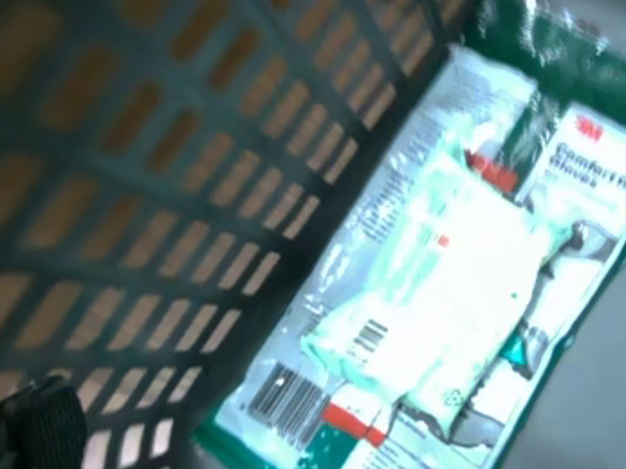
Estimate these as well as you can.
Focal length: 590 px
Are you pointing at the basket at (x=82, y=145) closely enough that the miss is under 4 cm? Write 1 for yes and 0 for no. 0
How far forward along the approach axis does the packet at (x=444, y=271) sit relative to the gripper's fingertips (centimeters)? 15.5 cm
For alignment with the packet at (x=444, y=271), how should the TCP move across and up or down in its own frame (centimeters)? right by 2.6 cm, down by 7.5 cm
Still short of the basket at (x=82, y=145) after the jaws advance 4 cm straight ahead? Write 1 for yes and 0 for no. 1
